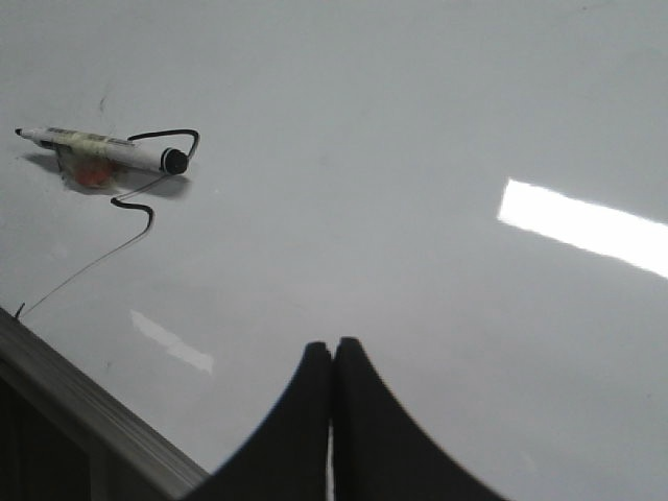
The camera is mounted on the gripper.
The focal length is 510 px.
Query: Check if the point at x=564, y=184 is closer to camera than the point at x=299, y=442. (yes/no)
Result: no
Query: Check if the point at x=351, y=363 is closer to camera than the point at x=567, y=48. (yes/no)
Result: yes
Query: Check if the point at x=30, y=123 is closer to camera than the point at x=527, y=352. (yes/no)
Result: no
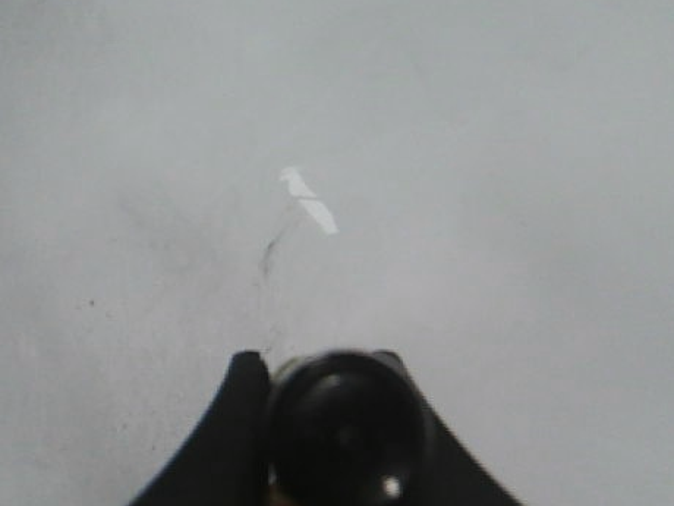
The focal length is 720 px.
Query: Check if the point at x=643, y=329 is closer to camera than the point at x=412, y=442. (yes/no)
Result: no
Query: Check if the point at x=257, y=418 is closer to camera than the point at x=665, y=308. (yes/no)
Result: yes
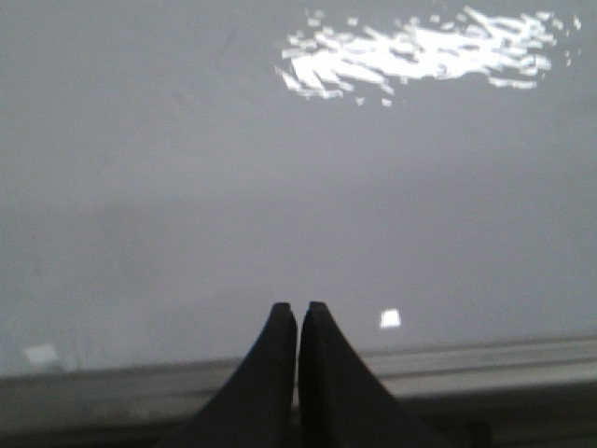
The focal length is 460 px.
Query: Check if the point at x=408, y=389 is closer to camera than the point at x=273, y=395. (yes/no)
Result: no
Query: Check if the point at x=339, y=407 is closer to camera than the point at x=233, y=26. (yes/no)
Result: yes
